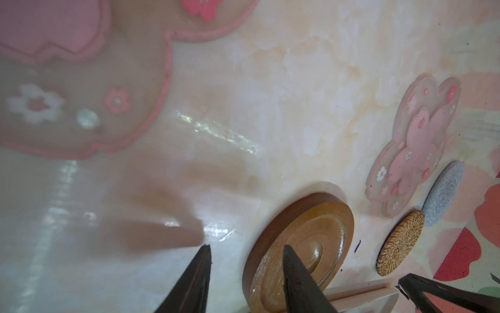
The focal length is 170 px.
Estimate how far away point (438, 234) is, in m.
0.373
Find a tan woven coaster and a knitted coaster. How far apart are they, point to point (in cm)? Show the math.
Tan woven coaster: at (403, 237), depth ~ 25.4 cm
Knitted coaster: at (440, 197), depth ~ 27.3 cm
Gap in the image plane ~ 8.9 cm
Depth gap = 27.3 - 25.4 = 1.9 cm
Distance = sqrt(gap in the image plane**2 + depth gap**2) = sqrt(8.9**2 + 1.9**2) = 9.1 cm
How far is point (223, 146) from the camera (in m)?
0.089
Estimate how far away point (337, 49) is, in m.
0.102
